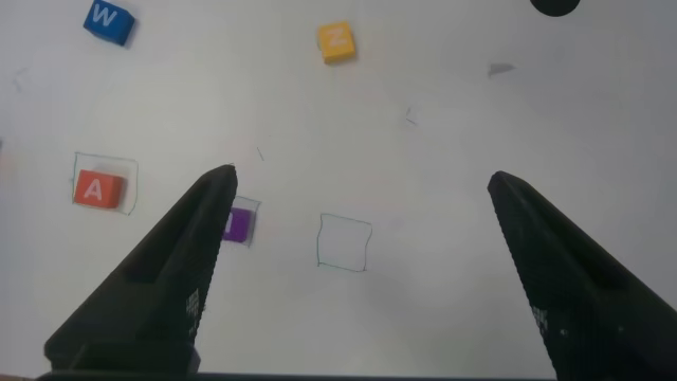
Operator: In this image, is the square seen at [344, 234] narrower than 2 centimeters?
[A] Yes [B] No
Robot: [B]
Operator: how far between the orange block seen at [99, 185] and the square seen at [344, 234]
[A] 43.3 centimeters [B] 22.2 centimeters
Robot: [B]
